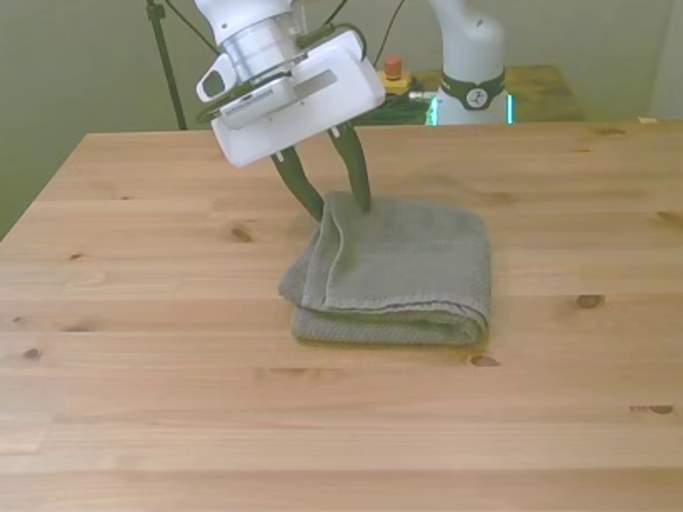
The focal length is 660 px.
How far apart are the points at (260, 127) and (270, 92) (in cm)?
4.2
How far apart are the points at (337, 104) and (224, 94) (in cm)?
12.7
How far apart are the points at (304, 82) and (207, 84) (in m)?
0.11
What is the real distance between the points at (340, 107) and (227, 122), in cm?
14.0
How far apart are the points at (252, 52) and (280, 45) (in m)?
0.03
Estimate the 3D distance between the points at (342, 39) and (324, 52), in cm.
2.3
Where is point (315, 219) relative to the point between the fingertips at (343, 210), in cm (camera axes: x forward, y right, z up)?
0.4, -3.2, -0.9
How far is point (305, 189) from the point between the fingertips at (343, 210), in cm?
4.9
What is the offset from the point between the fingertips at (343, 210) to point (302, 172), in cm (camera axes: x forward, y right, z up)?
0.8, -4.7, 4.2
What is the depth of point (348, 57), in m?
0.64
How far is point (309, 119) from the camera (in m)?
0.68
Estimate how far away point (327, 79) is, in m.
0.66
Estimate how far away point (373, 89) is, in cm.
65.3
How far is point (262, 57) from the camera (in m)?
0.65
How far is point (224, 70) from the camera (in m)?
0.68
